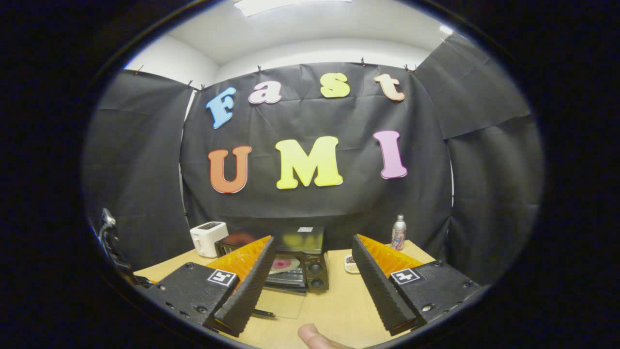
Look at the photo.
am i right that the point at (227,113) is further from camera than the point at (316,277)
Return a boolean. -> True
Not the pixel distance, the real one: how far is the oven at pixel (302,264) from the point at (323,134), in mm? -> 751 mm.
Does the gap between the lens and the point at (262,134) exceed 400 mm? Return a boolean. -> True
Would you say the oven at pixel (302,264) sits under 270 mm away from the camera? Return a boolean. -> False
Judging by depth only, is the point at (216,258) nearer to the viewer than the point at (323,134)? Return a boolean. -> True
